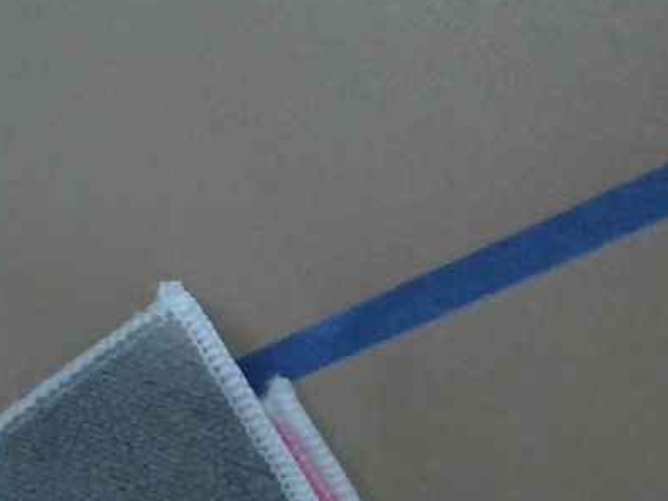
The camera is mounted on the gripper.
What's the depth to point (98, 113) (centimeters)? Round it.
19
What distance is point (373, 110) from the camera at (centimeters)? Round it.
18
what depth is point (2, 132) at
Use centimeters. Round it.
20
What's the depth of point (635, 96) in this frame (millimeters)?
166
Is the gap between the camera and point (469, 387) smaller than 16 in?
Yes.
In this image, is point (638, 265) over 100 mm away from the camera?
Yes.
